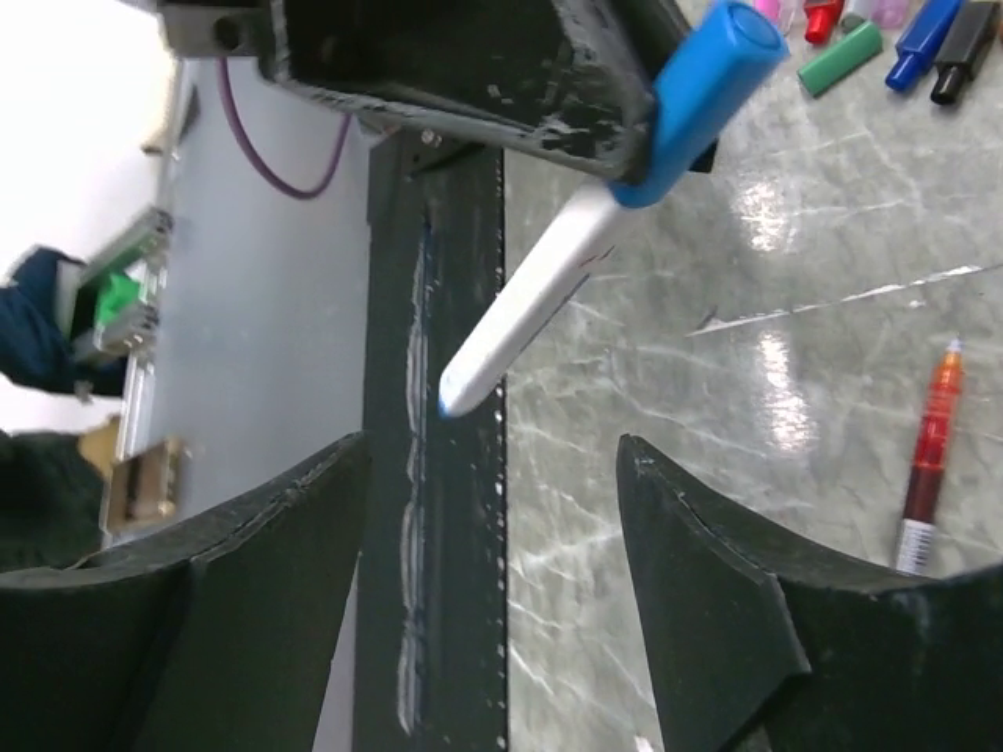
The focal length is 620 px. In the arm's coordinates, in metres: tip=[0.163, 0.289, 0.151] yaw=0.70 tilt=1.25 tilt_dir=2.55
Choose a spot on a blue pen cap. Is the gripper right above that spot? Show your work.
Blue pen cap: pixel (737, 47)
Going straight down, the gripper lands at: (717, 491)
Error right in the image ≈ 0.078 m
Error up in the image ≈ 0.046 m
Image right, in the arm's axes = (cos(yaw), sin(yaw)) = (cos(0.70), sin(0.70)) = (0.765, 0.644)
Image up, in the arm's axes = (-sin(yaw), cos(yaw)) = (-0.644, 0.765)
Move = error right * image right + error up * image up = 0.078 * (0.765, 0.644) + 0.046 * (-0.644, 0.765) = (0.030, 0.085) m
Goal = tip + move = (0.163, 0.289) + (0.030, 0.085) = (0.193, 0.374) m
Distance to move = sqrt(0.030^2 + 0.085^2) = 0.090 m
Lined up (within 0.02 m)? 0.090 >= 0.02, so no
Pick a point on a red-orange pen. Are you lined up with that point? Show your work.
Red-orange pen: pixel (945, 384)
Going straight down, the gripper lands at: (717, 491)
Error right in the image ≈ 0.084 m
Error up in the image ≈ 0.030 m
Image right, in the arm's axes = (cos(yaw), sin(yaw)) = (cos(0.70), sin(0.70)) = (0.765, 0.644)
Image up, in the arm's axes = (-sin(yaw), cos(yaw)) = (-0.644, 0.765)
Move = error right * image right + error up * image up = 0.084 * (0.765, 0.644) + 0.030 * (-0.644, 0.765) = (0.045, 0.077) m
Goal = tip + move = (0.163, 0.289) + (0.045, 0.077) = (0.208, 0.366) m
Distance to move = sqrt(0.045^2 + 0.077^2) = 0.089 m
Lined up (within 0.02 m)? 0.089 >= 0.02, so no
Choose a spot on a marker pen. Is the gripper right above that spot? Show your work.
Marker pen: pixel (920, 39)
Going straight down, the gripper lands at: (717, 491)
Error right in the image ≈ 0.097 m
Error up in the image ≈ 0.157 m
Image right, in the arm's axes = (cos(yaw), sin(yaw)) = (cos(0.70), sin(0.70)) = (0.765, 0.644)
Image up, in the arm's axes = (-sin(yaw), cos(yaw)) = (-0.644, 0.765)
Move = error right * image right + error up * image up = 0.097 * (0.765, 0.644) + 0.157 * (-0.644, 0.765) = (-0.027, 0.183) m
Goal = tip + move = (0.163, 0.289) + (-0.027, 0.183) = (0.136, 0.472) m
Distance to move = sqrt((-0.027)^2 + 0.183^2) = 0.185 m
Lined up (within 0.02 m)? 0.185 >= 0.02, so no
